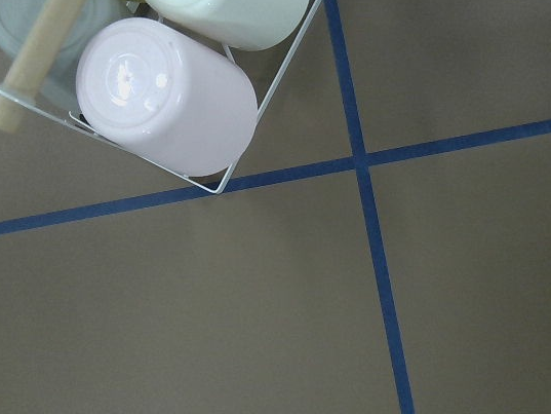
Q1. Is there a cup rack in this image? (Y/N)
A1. Y

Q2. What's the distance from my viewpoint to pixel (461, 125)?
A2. The depth is 35.8 cm.

